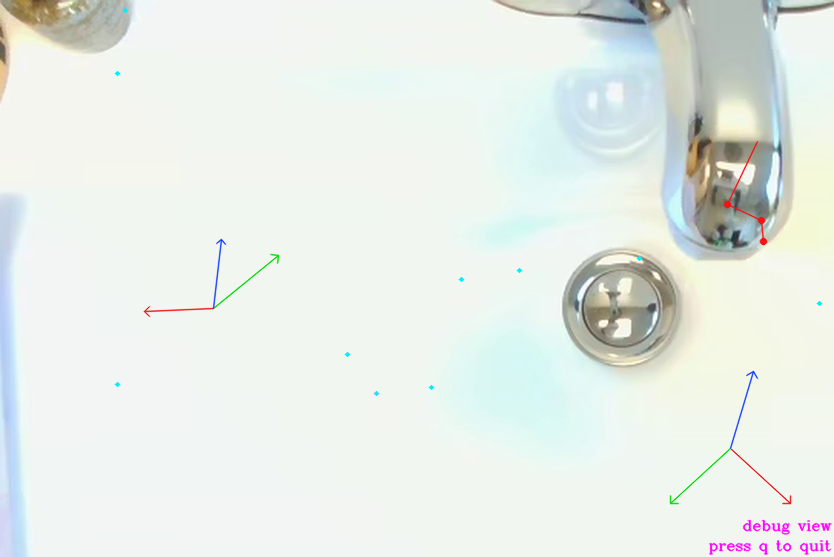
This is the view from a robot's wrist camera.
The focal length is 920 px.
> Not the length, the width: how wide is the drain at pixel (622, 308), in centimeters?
6.1 centimetres
